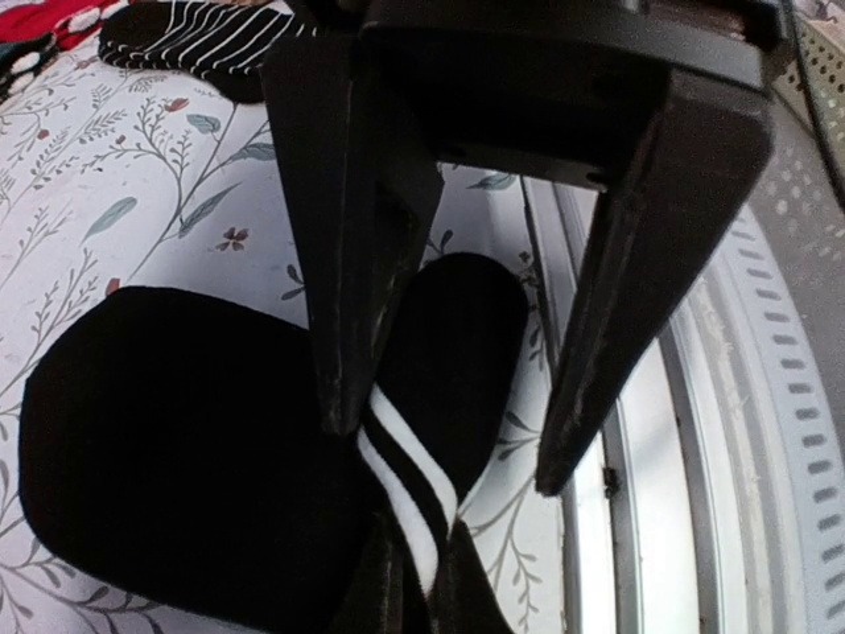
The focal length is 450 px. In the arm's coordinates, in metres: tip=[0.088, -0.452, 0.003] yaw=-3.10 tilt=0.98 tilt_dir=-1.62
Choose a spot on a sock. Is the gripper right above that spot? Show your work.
Sock: at (218, 42)
Spot straight below the gripper: (419, 538)
Offset right in the image ≈ -0.108 m
Offset up in the image ≈ 0.222 m
Image right, in the arm's axes = (cos(yaw), sin(yaw)) = (cos(-3.10), sin(-3.10)) = (-0.999, -0.042)
Image up, in the arm's axes = (-sin(yaw), cos(yaw)) = (0.042, -0.999)
Move = offset right × image right + offset up × image up = -0.108 × (-0.999, -0.042) + 0.222 × (0.042, -0.999) = (0.117, -0.217) m
Goal = tip + move = (0.088, -0.452) + (0.117, -0.217) = (0.205, -0.669) m
Distance to move = √(0.117² + (-0.217)²) = 0.247 m
Lined up (within 0.02 m)? 0.247 ≥ 0.02, so no
